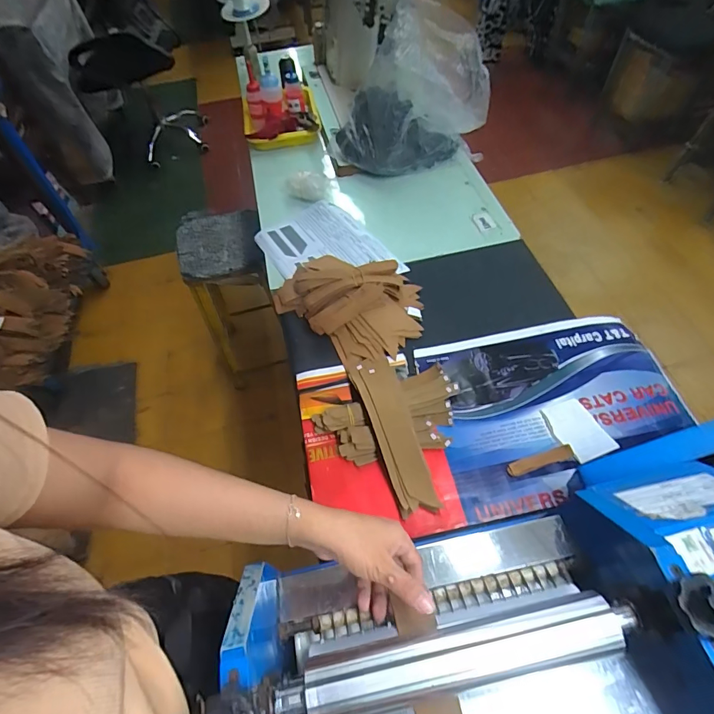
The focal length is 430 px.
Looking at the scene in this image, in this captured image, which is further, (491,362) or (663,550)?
(491,362)

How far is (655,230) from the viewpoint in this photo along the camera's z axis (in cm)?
180.4

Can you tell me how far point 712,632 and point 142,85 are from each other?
2.765m

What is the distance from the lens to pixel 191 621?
39.9cm

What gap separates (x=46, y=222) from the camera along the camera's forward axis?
1878 mm

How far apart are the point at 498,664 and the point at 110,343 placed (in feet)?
6.056

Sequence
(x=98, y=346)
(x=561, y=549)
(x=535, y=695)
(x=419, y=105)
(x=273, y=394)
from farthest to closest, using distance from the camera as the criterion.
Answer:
(x=98, y=346) > (x=273, y=394) > (x=419, y=105) > (x=561, y=549) > (x=535, y=695)

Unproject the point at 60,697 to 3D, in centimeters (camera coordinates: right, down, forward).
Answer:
(-13.9, 16.0, 20.0)

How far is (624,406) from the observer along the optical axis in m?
0.653

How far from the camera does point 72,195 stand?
2141 millimetres

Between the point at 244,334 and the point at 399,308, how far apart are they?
1.055 m

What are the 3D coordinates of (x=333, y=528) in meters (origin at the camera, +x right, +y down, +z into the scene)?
(-0.021, 0.156, 0.387)

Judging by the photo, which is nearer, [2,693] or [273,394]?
[2,693]

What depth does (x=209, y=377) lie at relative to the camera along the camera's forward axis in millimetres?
1647

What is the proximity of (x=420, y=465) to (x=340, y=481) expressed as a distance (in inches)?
4.69

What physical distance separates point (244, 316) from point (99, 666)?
5.044 ft

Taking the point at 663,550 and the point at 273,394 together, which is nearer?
the point at 663,550

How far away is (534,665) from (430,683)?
87mm

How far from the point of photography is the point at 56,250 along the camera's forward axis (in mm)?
1617

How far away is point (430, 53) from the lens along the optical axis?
89.6 centimetres

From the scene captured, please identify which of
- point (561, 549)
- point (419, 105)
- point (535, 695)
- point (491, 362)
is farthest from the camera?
point (419, 105)

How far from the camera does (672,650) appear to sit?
349mm

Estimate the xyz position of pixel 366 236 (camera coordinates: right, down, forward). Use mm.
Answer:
(20, -250, 883)
